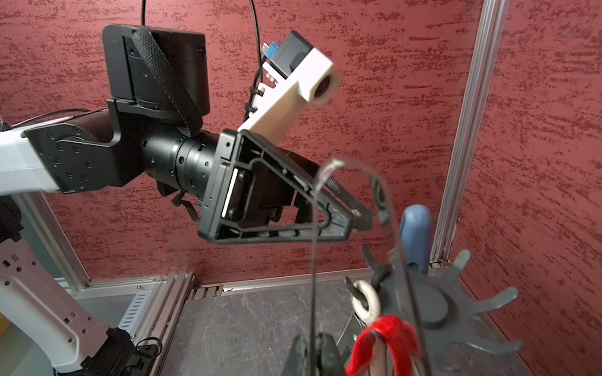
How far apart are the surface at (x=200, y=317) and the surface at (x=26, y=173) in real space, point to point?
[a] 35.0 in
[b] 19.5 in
[b] 19.5 in
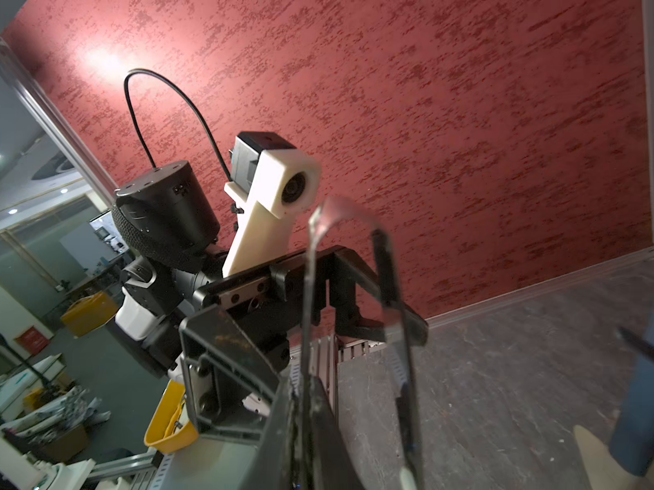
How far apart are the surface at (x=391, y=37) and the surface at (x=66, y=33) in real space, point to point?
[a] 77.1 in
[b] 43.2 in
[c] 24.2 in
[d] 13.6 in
[c] 24.2 in
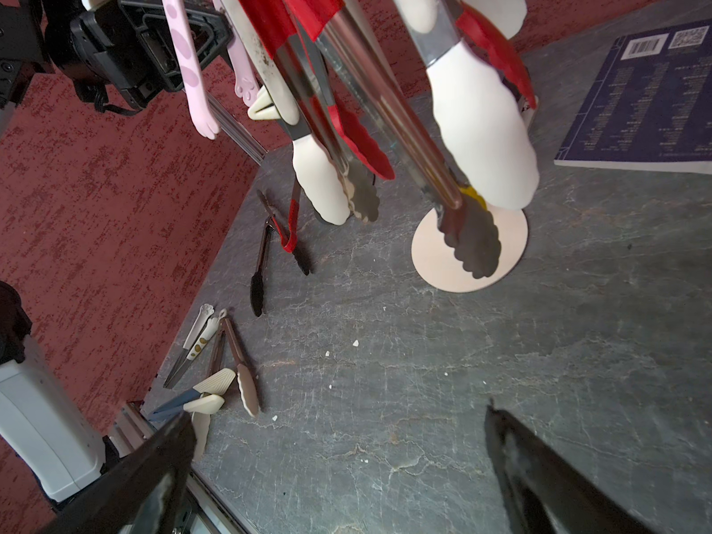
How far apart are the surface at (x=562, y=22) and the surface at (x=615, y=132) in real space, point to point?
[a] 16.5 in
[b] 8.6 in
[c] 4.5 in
[b] 8.6 in
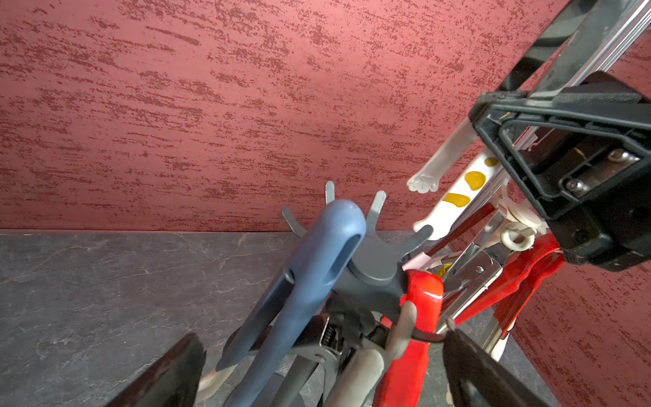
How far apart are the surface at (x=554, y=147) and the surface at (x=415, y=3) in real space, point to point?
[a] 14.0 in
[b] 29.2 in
[a] 14.0 in
